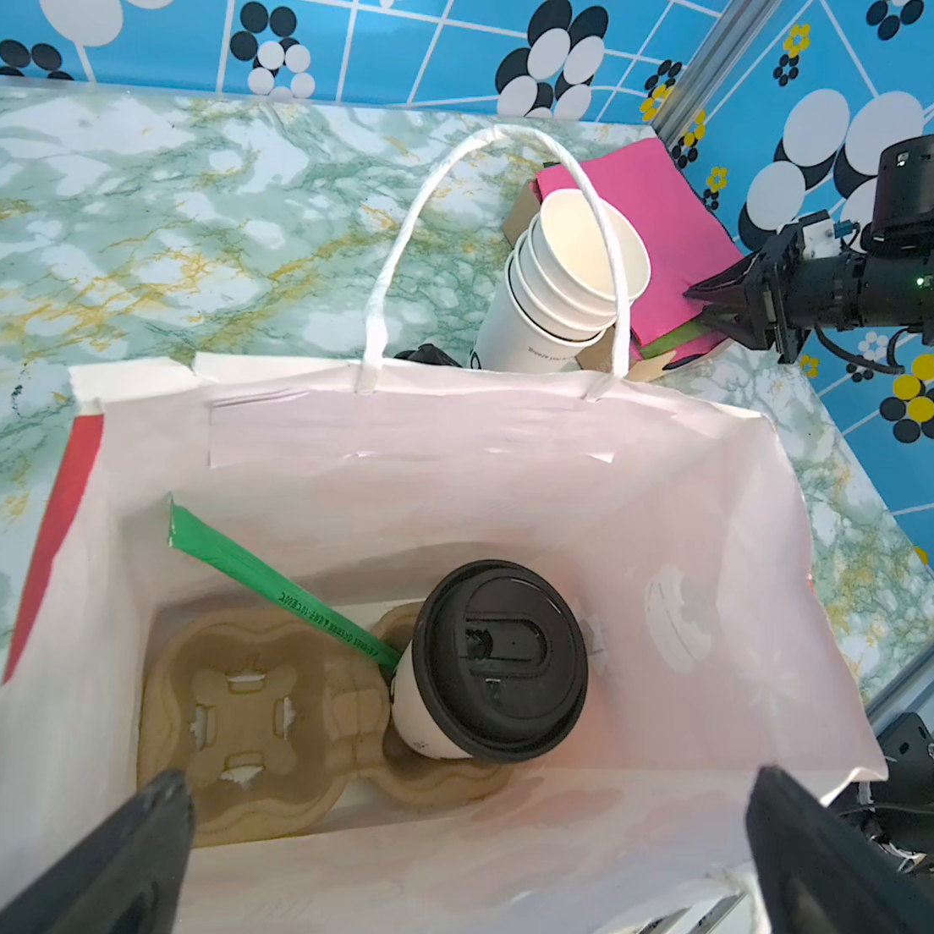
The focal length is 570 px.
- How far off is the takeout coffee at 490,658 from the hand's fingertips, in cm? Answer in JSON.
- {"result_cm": 16.2}
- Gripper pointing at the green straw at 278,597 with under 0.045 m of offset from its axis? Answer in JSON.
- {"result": false}
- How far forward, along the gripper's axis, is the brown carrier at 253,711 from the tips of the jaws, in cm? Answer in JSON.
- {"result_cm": 17.7}
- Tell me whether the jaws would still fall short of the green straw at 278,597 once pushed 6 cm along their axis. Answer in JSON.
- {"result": true}
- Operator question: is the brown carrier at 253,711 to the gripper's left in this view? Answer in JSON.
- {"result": true}
